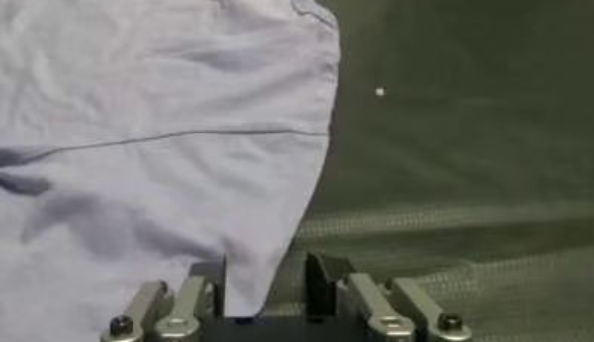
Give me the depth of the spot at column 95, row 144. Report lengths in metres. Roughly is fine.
That's 0.27 metres.
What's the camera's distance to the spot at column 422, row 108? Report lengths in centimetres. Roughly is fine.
I'd say 29 centimetres.
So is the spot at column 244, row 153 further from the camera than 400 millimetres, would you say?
no
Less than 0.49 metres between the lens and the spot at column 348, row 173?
yes
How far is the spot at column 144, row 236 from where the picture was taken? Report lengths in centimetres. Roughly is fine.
About 23 centimetres from the camera.
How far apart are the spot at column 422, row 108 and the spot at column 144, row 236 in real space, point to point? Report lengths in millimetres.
My estimate is 167 millimetres.
